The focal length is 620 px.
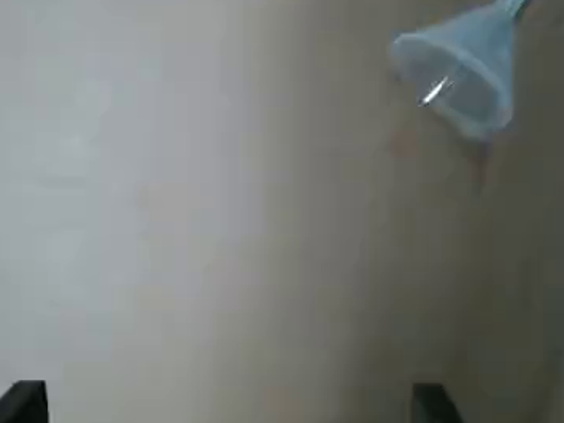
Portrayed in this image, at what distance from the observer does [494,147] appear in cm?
45.5

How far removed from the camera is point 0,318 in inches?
18.78

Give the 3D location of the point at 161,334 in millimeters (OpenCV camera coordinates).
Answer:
(-96, 97, 489)

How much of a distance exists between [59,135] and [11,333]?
166mm

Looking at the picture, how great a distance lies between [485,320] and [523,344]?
0.04 meters

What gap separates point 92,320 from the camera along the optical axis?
0.48 metres

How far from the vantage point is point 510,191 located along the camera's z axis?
46.7 cm

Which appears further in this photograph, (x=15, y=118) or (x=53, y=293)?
(x=53, y=293)

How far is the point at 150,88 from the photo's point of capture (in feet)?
1.40

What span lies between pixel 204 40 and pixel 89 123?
10.0 centimetres

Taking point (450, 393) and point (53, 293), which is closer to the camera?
point (53, 293)

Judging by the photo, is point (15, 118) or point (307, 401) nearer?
point (15, 118)

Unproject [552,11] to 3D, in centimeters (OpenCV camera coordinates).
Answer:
(18.7, -13.8, 42.6)

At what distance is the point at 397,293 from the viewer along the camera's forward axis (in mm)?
489

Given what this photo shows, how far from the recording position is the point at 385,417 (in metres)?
0.53

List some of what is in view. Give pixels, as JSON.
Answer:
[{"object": "funnel", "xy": [469, 64]}]

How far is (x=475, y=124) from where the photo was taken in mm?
449

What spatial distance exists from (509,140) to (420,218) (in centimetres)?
8.6
